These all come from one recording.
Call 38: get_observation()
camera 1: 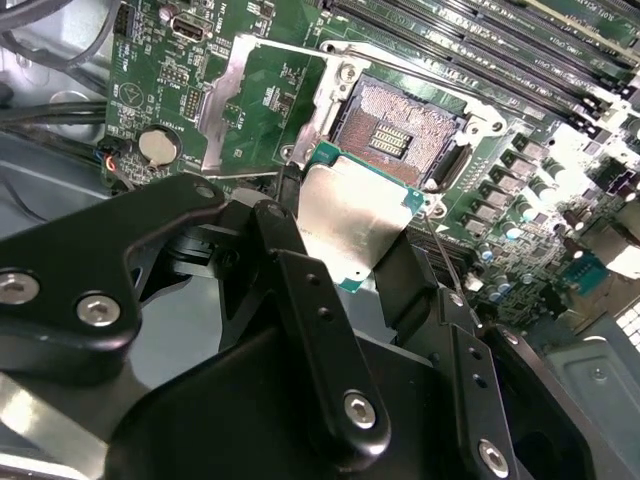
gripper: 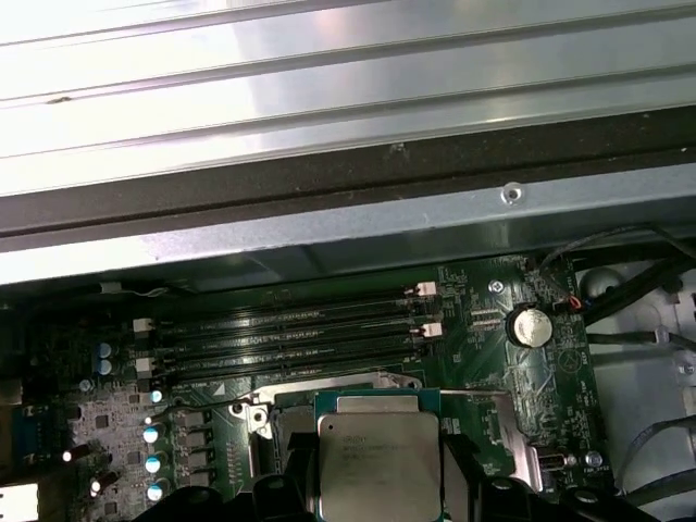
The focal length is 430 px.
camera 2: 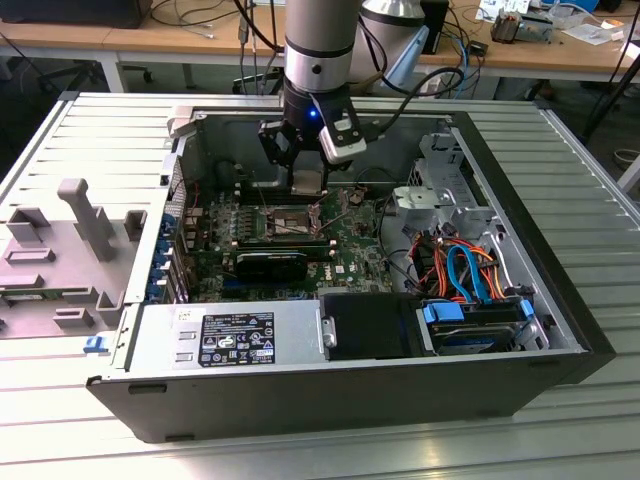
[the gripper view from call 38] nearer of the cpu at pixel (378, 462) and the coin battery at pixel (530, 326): cpu
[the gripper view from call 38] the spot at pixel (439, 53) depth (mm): 276
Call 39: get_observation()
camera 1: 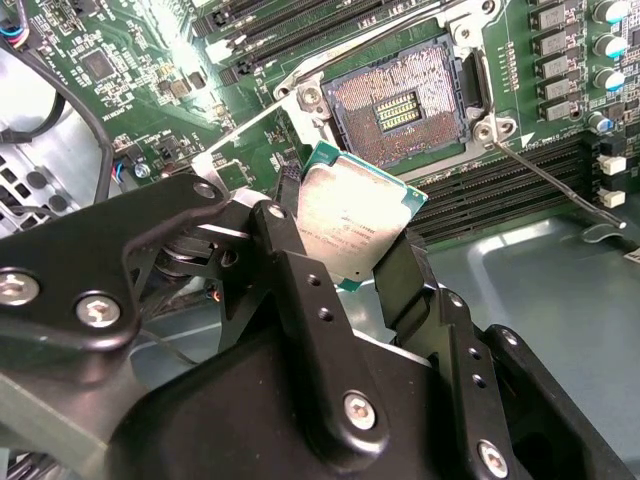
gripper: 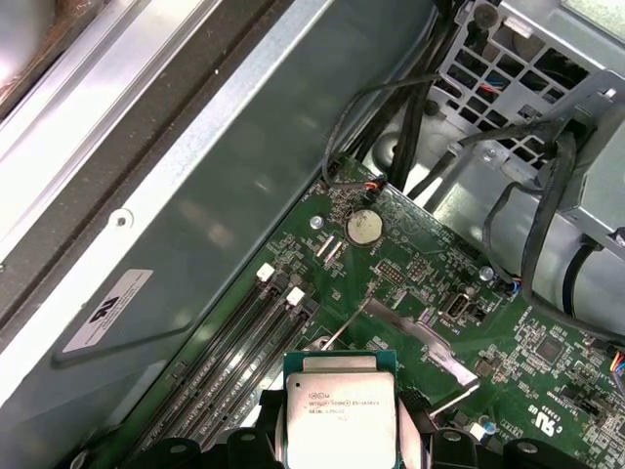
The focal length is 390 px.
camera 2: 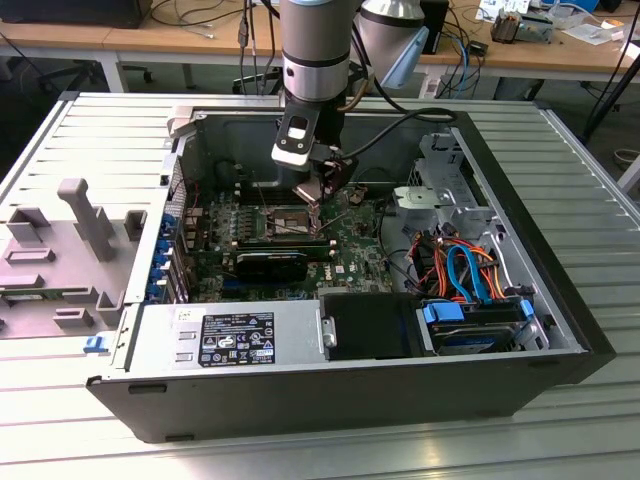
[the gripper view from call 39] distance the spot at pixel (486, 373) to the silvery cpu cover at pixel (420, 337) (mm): 41
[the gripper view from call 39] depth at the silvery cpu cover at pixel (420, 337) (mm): 216
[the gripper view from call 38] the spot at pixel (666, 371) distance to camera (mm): 239
